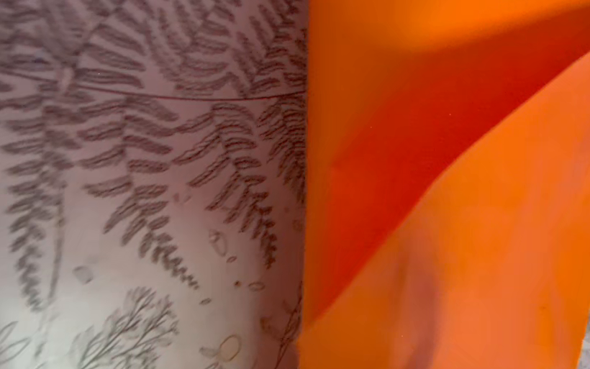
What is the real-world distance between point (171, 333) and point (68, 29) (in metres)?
0.081

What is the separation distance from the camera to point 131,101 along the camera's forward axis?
11.1cm

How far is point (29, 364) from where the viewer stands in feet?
0.356

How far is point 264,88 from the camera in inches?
5.50

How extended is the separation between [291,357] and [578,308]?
12.0 cm

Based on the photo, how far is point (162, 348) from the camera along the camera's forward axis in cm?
13.5

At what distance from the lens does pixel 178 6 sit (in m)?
0.113

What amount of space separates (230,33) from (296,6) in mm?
27

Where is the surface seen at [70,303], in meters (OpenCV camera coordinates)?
(-0.053, 0.026, 0.112)

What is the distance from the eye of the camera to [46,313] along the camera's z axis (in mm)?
109

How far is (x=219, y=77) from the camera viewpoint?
127mm

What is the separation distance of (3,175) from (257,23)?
74 mm

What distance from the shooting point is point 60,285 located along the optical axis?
0.109m

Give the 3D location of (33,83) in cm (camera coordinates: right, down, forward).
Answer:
(-5.5, -2.0, 9.4)

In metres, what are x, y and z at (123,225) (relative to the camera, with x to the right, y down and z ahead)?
(-0.043, 0.009, 0.117)

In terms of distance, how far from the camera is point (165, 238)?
0.417 feet

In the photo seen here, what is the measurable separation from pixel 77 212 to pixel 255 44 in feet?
0.207
